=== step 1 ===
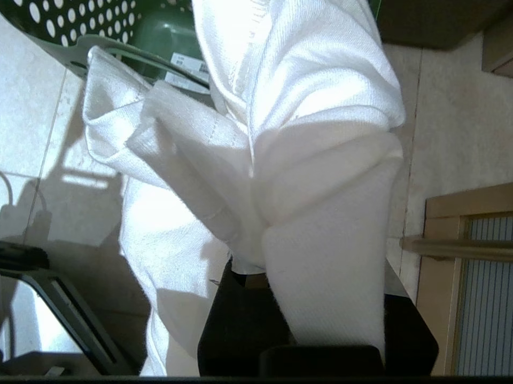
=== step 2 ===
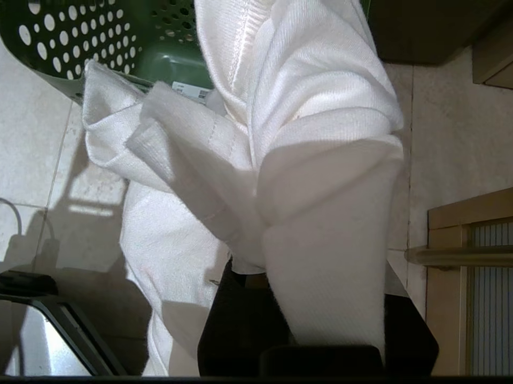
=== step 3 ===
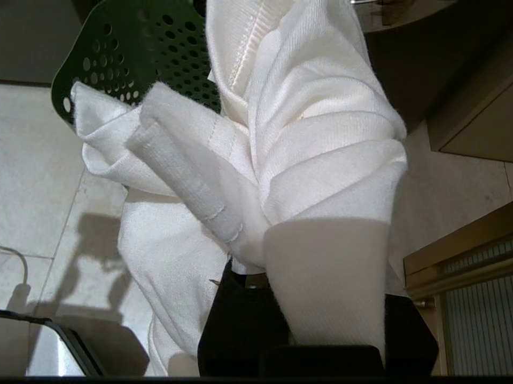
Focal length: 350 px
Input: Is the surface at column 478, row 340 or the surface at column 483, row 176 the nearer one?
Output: surface at column 478, row 340
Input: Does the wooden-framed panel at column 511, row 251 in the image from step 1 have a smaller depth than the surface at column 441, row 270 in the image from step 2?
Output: yes
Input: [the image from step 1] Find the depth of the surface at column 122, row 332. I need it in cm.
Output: 57.4
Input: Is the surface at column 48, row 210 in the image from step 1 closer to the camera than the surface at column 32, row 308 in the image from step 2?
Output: no
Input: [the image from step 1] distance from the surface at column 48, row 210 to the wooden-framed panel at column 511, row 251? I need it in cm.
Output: 66.2
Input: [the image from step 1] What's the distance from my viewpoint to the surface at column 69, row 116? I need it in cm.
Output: 61.2
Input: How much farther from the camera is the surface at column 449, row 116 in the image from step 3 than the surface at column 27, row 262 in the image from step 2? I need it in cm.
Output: 17.9
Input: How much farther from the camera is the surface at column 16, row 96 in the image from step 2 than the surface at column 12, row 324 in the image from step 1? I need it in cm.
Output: 30.2
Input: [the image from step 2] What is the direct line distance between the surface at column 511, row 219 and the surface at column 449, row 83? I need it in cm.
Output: 36.4
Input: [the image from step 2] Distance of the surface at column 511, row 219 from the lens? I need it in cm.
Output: 45.5
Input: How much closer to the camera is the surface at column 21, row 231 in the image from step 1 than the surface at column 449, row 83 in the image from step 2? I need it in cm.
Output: 11.9
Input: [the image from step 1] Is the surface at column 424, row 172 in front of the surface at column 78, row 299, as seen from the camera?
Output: no
